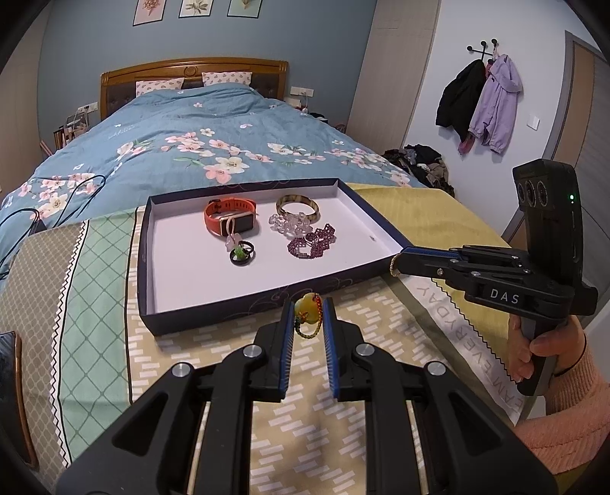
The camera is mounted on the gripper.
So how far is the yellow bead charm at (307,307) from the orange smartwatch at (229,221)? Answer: 15.8cm.
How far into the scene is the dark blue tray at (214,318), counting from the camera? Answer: 17.6cm.
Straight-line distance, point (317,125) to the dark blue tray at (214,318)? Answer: 128.2cm.
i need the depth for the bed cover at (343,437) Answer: 12.8cm.
